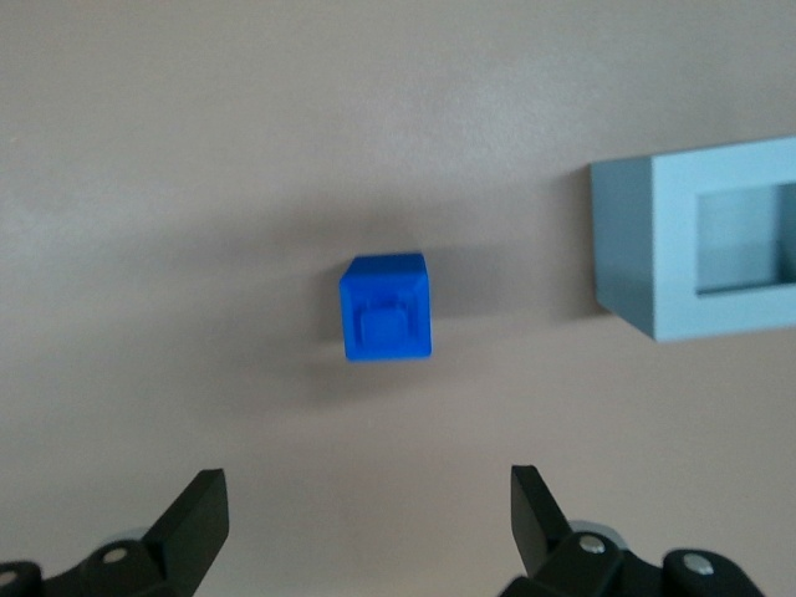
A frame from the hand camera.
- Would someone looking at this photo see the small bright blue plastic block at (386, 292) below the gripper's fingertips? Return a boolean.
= false
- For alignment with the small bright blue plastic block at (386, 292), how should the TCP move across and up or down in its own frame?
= 0.1cm right / 4.7cm up
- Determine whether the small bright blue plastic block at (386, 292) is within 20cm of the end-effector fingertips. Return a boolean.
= true
